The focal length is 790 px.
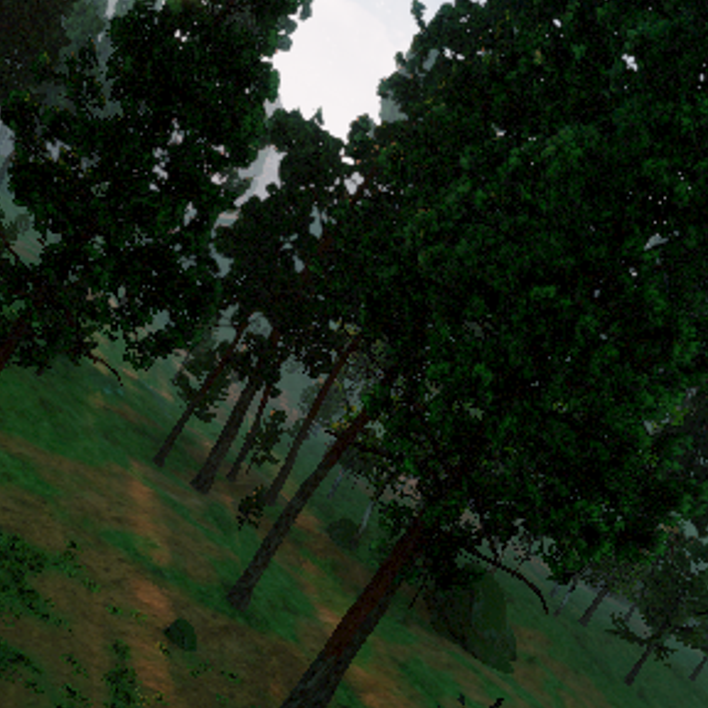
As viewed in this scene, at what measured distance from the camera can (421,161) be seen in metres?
35.8

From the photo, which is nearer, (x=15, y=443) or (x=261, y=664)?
(x=261, y=664)

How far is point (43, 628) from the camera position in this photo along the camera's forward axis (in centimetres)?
2975

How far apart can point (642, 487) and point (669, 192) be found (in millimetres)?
8183

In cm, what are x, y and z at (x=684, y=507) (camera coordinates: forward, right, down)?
(2138, 891, 419)

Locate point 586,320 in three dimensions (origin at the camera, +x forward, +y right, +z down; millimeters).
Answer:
(19051, 5523, -758)

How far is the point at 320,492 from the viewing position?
234 ft

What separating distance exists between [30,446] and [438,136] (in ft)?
112

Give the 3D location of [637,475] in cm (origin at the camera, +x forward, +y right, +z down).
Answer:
(2157, 771, 335)

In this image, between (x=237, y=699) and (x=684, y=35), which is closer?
(x=684, y=35)

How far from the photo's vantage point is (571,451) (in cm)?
2243

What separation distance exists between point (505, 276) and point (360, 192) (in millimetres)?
37133

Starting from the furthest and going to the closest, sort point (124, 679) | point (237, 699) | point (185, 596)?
point (185, 596), point (237, 699), point (124, 679)

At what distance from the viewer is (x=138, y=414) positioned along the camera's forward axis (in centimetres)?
6209

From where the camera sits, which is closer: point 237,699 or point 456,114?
point 237,699

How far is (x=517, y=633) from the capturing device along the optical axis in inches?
2476

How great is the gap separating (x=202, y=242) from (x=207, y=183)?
7.19 ft

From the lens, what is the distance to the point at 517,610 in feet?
215

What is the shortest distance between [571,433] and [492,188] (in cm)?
723

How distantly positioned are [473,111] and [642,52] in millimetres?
14734

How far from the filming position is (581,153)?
69.0ft

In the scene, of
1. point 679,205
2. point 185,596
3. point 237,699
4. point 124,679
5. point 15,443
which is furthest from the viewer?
point 15,443

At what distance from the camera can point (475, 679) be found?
2015 inches
